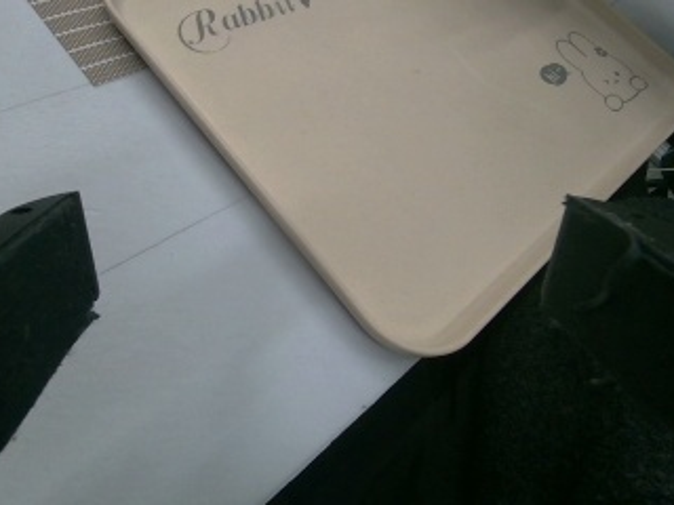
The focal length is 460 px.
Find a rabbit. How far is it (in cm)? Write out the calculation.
Position in the image: (609, 76)
Edges: (571, 32), (630, 98)
Apparent size = √((630 − 571)² + (98 − 32)²) = 89 px
Physical size ≈ 7.1 cm
Distance = focal length × physical size / apparent size = 460 × 7.1 / 89 = 36.7 cm
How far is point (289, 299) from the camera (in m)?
0.199
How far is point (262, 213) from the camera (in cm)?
21.6
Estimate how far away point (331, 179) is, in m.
0.233
